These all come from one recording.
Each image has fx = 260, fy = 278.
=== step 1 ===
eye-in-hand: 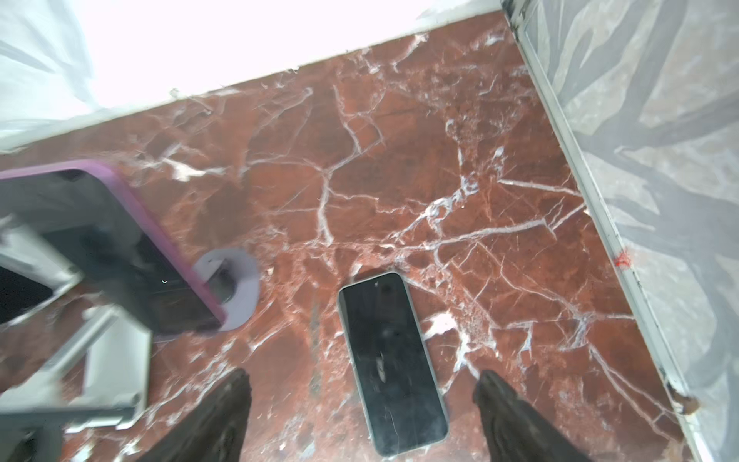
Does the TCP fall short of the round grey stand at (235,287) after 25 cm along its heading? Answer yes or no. no
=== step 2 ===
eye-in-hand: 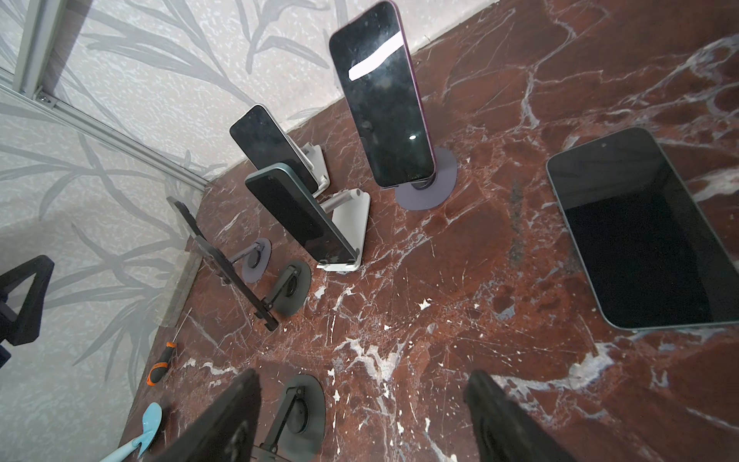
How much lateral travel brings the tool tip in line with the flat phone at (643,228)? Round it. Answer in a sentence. My estimate is 22 cm right.
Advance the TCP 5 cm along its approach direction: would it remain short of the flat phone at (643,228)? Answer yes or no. yes
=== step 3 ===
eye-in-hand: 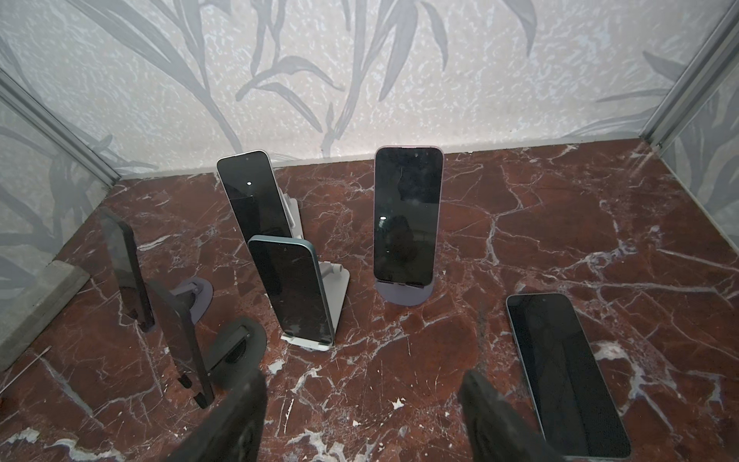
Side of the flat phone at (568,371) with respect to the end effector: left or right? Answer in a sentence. I'm going with right.
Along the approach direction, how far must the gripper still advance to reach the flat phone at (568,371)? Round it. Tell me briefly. 12 cm more.
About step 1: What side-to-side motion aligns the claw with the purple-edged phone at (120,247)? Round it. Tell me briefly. Maybe 15 cm left.
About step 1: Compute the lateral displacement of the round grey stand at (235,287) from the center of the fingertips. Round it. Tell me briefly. Probably 13 cm left.
